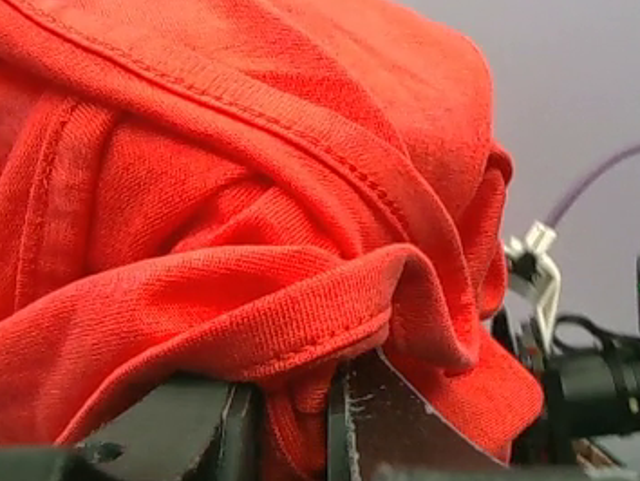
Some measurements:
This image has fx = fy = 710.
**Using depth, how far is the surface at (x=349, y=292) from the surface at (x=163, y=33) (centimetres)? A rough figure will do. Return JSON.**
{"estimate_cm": 5}

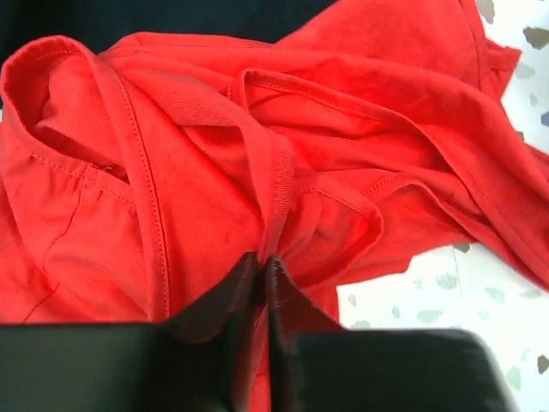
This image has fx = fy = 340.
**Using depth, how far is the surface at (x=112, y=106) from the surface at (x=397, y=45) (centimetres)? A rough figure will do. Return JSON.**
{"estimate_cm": 16}

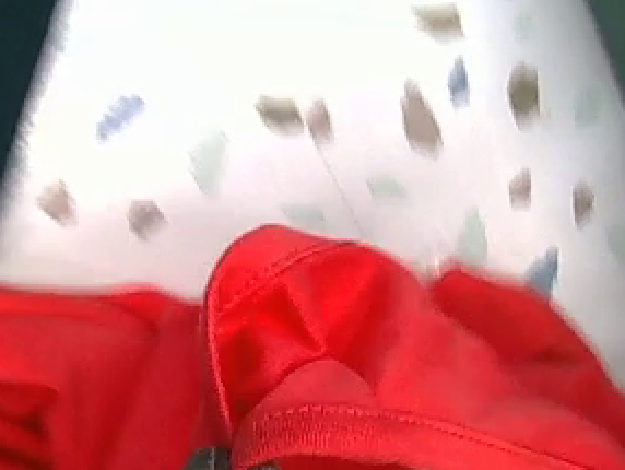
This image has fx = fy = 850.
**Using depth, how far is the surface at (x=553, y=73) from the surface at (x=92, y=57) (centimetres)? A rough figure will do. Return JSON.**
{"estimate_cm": 15}

